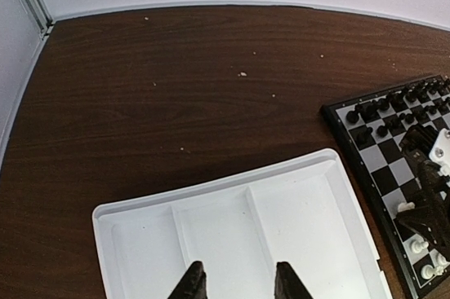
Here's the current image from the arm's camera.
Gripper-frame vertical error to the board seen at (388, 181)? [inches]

3.8 in down.

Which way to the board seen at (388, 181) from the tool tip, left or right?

Right.

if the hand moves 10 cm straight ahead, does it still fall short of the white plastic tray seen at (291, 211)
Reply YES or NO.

YES.

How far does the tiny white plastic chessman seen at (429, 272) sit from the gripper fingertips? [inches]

11.6 in.

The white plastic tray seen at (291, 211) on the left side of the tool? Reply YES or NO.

NO.

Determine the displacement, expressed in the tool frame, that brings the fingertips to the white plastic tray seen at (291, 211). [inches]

2.2 in right, then 4.6 in down, then 6.7 in forward.

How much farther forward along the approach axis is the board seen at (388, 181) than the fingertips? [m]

0.192 m.

